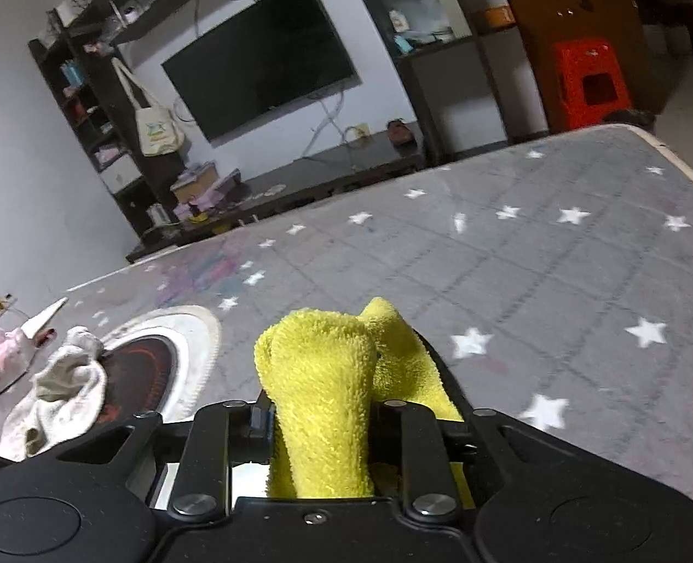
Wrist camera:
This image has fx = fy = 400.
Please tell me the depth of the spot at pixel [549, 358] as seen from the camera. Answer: 20 cm
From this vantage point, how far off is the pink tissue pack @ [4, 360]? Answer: 49 cm
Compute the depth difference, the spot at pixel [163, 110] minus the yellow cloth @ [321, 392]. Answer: 219 cm
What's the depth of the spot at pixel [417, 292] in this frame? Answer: 30 cm
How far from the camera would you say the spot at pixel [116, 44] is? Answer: 193 cm
